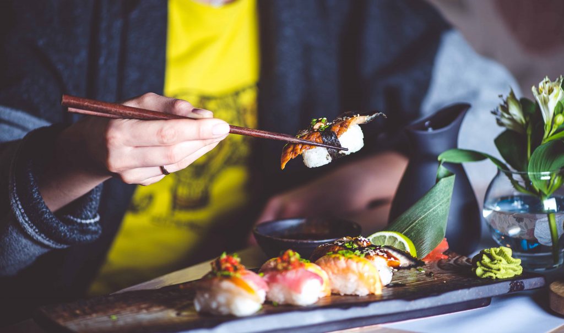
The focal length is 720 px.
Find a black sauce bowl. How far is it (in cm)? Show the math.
Location: (301, 234)
Endpoints: (256, 238), (359, 228)
Size in pixels = sqrt((359 - 256)**2 + (238 - 228)**2) = 103 px
Real size ~ 9.0 cm
Distance = focal length * real size / size in pixels = 720 * 9.0 / 103 = 62.9 cm
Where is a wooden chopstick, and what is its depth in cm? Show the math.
Location: (153, 115)
Endpoints: (61, 101), (347, 148)
Size in pixels = sqrt((347 - 61)**2 + (148 - 101)**2) = 290 px
Real size ~ 20.1 cm
Distance = focal length * real size / size in pixels = 720 * 20.1 / 290 = 49.9 cm
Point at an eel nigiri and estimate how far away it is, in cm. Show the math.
Location: (371, 255)
Endpoints: (319, 245), (422, 265)
Size in pixels = sqrt((422 - 319)**2 + (265 - 245)**2) = 105 px
Real size ~ 7.9 cm
Distance = focal length * real size / size in pixels = 720 * 7.9 / 105 = 54.2 cm
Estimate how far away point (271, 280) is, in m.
0.49
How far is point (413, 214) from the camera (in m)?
0.59
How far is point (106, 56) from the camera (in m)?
0.82
